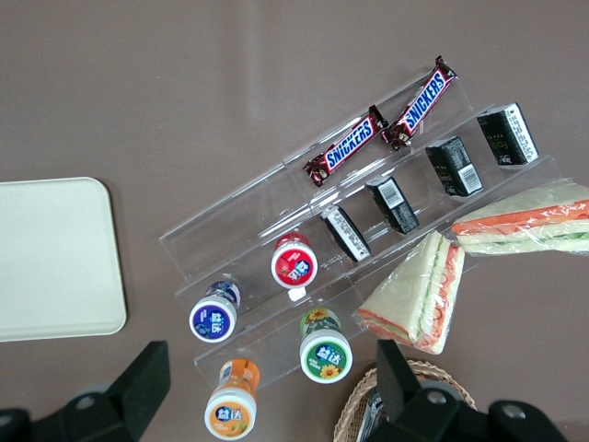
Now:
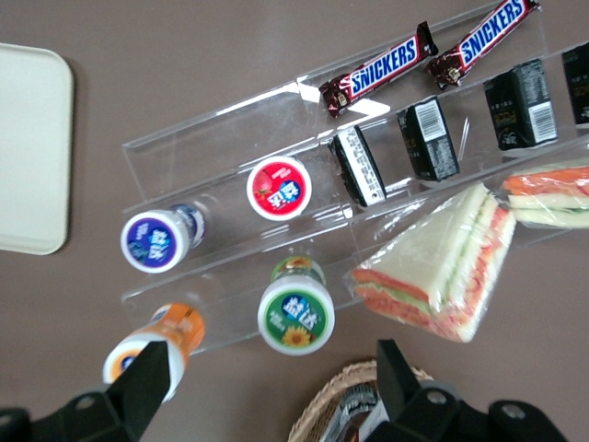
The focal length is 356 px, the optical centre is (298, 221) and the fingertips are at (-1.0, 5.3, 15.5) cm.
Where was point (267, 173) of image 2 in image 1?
[284, 258]
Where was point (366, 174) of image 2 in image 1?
[353, 240]
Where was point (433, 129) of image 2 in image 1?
[394, 199]
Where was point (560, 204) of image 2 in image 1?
[490, 240]
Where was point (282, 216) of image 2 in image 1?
[300, 285]
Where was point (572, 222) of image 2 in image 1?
[500, 251]
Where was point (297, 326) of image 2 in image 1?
[328, 364]
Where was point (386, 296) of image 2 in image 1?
[382, 328]
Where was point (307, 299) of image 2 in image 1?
[331, 346]
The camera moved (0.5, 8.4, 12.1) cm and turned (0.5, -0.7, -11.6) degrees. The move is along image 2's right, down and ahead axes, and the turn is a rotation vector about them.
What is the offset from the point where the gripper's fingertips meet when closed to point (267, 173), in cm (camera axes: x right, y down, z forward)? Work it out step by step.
In image 1: (284, 258)
Lens distortion: small
Corrected for the turn = (284, 258) rotated by (-0.5, 0.7, 11.6) degrees = (281, 258)
Disparity in y = 258 − 173 = 85 px
Pixels from centre = 258 − 221 = 37 px
Depth = (focal length × move down − pixels from centre × move ahead) ÷ disparity = (356 × 8.4 − 37 × 12.1) ÷ 85 = (2990.4 − 447.7) ÷ 85 = 2542.7 ÷ 85 = 29.9 cm
Right of the camera = (x − centre x) × depth ÷ focal length = (267 − 298) × 29.9 ÷ 356 = -2.6 cm
Down from the camera = (y − centre y) × depth ÷ focal length = (173 − 221) × 29.9 ÷ 356 = -4.0 cm
From the fingertips = (right, down, depth) − fingertips = (-2.6, -4.0, 29.9) − (-1.0, 5.3, 15.5) = (-1.6, -9.3, 14.4) cm
Is that point where the fingertips would close? no
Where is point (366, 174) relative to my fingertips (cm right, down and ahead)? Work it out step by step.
In image 1: (353, 240)
Lens distortion: small
Corrected for the turn = (353, 240) rotated by (-0.5, 0.7, 11.6) degrees = (352, 254)
Disparity in y = 254 − 174 = 80 px
Pixels from centre = 254 − 221 = 33 px
Depth = (focal length × move down − pixels from centre × move ahead) ÷ disparity = (356 × 8.4 − 33 × 12.1) ÷ 80 = (2990.4 − 399.3) ÷ 80 = 2591.1 ÷ 80 = 32.4 cm
Right of the camera = (x − centre x) × depth ÷ focal length = (366 − 298) × 32.4 ÷ 356 = 6.2 cm
Down from the camera = (y − centre y) × depth ÷ focal length = (174 − 221) × 32.4 ÷ 356 = -4.3 cm
From the fingertips = (right, down, depth) − fingertips = (6.2, -4.3, 32.4) − (-1.0, 5.3, 15.5) = (7.2, -9.6, 16.9) cm
Is that point where the fingertips would close? no
